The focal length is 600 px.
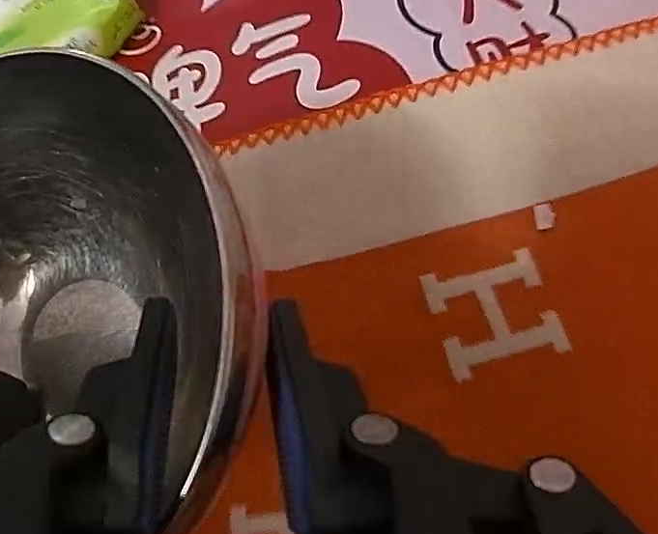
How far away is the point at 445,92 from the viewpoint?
0.880 feet

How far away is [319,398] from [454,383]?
0.13 meters

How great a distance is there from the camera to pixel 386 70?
11.21 inches

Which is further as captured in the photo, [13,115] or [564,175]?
[564,175]

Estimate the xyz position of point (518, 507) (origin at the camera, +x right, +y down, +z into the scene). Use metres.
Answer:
(0.027, 0.034, 0.075)

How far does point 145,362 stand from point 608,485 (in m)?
0.17

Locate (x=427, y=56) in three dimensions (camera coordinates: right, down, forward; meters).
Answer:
(0.052, -0.103, 0.283)

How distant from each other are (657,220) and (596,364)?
2.58 inches

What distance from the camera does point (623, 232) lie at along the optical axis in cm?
21.9

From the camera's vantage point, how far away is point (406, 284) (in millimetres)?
233

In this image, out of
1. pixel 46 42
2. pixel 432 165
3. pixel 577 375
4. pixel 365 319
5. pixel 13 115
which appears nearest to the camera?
pixel 13 115

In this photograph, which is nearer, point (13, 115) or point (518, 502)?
point (518, 502)

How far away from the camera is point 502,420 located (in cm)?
20.2

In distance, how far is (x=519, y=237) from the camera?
23.0 cm

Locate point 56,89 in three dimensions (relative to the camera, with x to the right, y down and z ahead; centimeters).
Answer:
(-6.6, -4.2, 12.7)

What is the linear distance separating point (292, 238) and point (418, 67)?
109 mm

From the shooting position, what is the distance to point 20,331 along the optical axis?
15.5 centimetres

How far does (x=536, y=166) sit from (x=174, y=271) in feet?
0.54

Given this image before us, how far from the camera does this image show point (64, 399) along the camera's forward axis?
15.1cm

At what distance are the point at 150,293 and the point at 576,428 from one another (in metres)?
0.15

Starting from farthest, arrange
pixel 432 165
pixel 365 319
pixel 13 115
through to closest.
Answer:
pixel 432 165
pixel 365 319
pixel 13 115

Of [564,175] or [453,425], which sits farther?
[564,175]

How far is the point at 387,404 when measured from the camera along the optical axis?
0.21 metres
